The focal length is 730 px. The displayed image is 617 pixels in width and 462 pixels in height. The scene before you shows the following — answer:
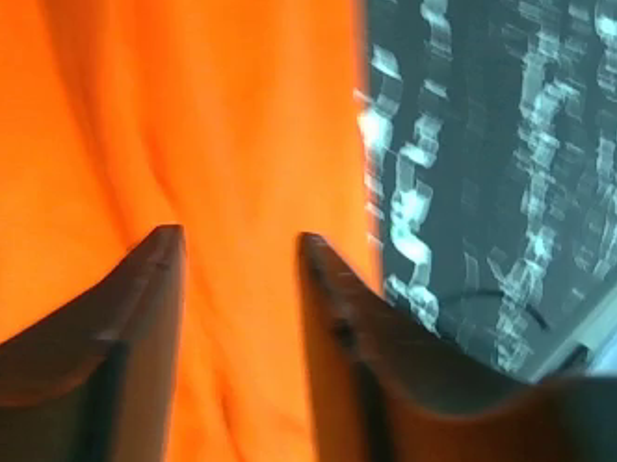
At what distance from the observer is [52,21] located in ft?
0.60

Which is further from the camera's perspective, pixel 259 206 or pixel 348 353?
pixel 259 206

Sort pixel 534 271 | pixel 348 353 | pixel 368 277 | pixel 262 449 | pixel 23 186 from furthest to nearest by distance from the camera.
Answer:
pixel 534 271, pixel 368 277, pixel 262 449, pixel 23 186, pixel 348 353

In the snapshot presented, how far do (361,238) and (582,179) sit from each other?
26.5 cm

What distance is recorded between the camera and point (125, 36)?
0.651 ft

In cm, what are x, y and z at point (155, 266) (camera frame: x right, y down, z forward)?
(-2.6, 0.6, 12.3)

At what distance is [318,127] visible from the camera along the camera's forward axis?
0.28m

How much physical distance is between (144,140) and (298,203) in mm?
87

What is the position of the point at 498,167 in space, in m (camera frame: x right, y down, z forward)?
(0.109, -0.037, 0.427)

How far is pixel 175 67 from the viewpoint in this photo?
21.6 centimetres

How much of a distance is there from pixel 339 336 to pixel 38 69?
0.12 metres

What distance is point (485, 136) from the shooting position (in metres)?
0.40

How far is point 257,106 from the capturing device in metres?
0.25

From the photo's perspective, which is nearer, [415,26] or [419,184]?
[415,26]

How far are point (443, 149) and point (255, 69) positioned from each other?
15.5 centimetres

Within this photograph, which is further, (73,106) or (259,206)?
(259,206)

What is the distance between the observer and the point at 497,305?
1.622ft

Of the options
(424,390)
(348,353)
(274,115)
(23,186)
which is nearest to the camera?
(424,390)

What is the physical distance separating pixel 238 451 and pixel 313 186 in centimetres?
11.1

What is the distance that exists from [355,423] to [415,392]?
0.02m

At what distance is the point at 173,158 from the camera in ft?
0.74

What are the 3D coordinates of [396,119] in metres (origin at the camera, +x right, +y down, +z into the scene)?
(0.040, -0.051, 0.332)

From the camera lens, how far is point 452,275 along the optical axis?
429 millimetres
